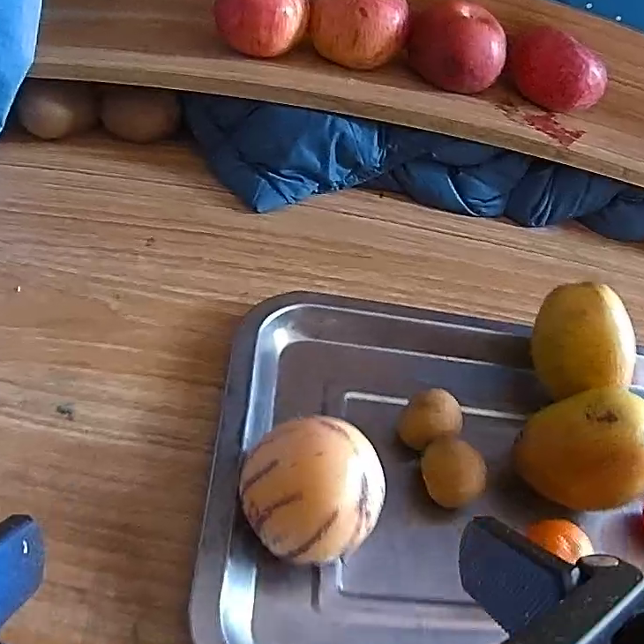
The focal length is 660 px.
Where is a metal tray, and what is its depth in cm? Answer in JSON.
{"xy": [247, 622], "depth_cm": 22.4}
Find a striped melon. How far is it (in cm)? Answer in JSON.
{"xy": [310, 490], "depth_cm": 21.3}
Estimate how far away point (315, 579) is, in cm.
24.0
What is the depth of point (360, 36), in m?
0.375
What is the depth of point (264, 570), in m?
0.241
